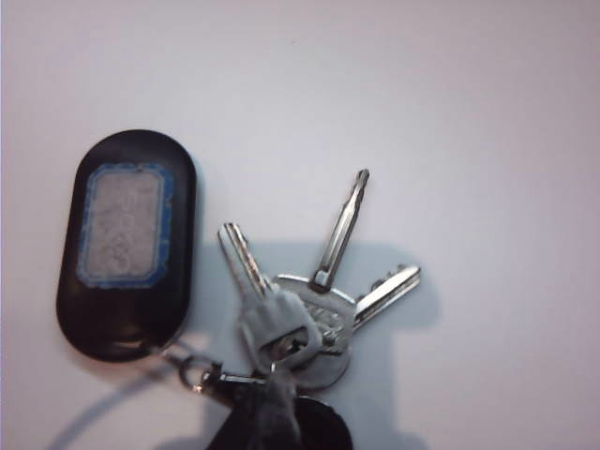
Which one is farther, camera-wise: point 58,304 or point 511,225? point 511,225
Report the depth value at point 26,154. roughly 13.9 cm
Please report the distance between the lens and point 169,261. roughly 11.8 cm
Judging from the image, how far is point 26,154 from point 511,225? roughly 16.1 cm
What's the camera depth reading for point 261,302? roughly 12.7 cm
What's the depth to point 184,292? roughly 11.8 cm
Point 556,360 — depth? roughly 13.0 cm
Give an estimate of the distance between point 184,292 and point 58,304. roughly 3.3 cm
